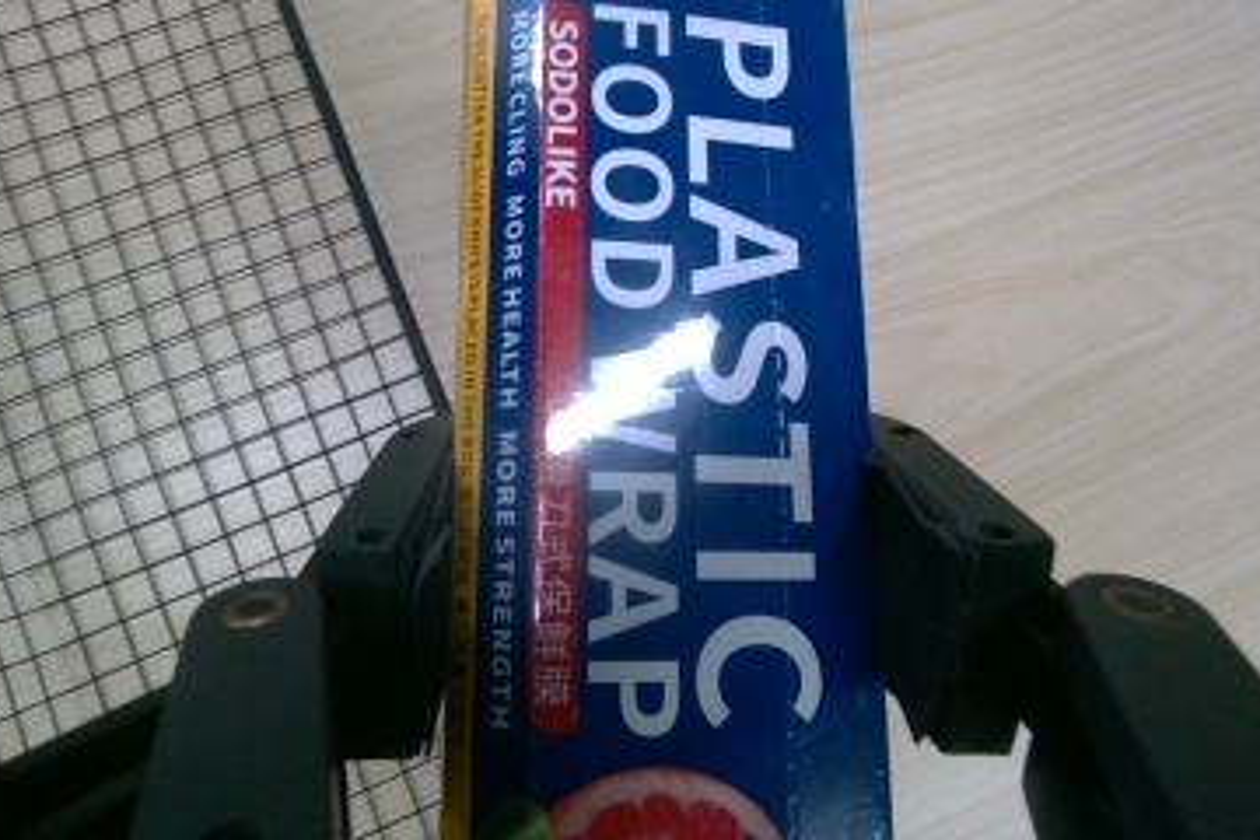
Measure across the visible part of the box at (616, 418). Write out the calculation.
Real size ≈ 4.1 cm
Endpoints: (460, 418), (866, 418)
Size in pixels = 866 − 460 = 406 px
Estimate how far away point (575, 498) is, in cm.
7.2
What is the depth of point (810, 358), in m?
0.078
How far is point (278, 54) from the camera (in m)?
0.253
